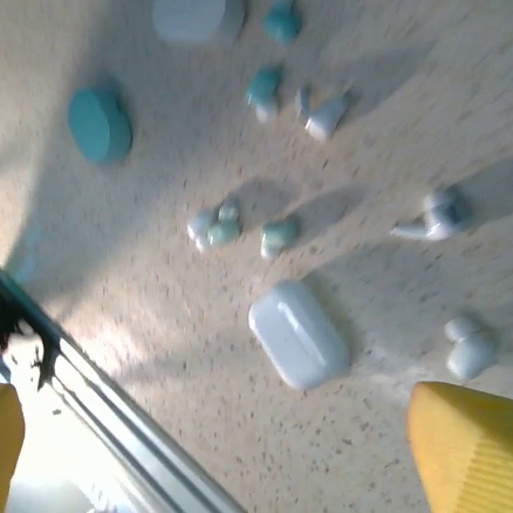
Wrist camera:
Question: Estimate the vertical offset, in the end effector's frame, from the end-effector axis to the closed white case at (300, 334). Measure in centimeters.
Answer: 8.3 centimeters down

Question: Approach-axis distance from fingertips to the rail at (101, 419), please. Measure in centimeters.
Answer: Roughly 22.6 centimeters

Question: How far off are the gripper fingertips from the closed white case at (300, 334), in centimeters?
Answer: Roughly 16.1 centimeters

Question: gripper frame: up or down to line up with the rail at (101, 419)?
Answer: Down

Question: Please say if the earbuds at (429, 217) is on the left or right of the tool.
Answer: Right

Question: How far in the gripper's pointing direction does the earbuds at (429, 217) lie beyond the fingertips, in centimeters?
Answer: Roughly 12.6 centimeters

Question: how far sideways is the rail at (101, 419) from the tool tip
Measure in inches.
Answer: 3.9 inches left

